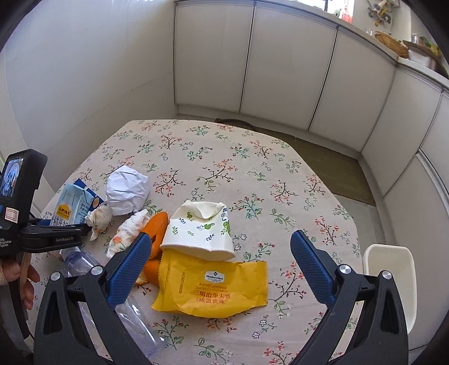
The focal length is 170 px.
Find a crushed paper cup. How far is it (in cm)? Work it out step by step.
Location: (201, 227)
Endpoints: (167, 227), (230, 232)
Apparent span = √((230 − 167)² + (232 − 227)²) = 63 px
True span ≈ 7.7 cm
Depth = focal length × true span ÷ apparent span = 170 × 7.7 ÷ 63 = 20.8 cm
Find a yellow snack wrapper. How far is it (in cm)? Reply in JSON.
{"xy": [213, 286], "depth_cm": 16.9}
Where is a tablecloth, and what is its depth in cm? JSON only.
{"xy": [224, 145], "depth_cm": 35.6}
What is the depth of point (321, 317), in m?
0.151
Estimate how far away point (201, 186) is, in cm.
28.6
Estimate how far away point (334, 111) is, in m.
0.718
